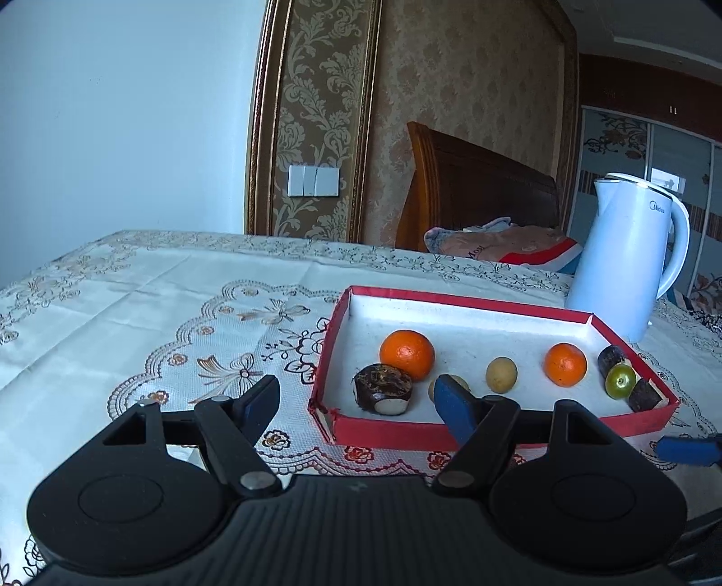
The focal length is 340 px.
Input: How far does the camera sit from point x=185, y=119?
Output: 709 mm.
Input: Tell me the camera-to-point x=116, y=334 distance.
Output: 272 mm.
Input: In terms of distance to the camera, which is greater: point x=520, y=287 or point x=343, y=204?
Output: Point x=343, y=204.
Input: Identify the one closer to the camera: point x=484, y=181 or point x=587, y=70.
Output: Point x=484, y=181.
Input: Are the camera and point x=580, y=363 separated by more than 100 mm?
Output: Yes.
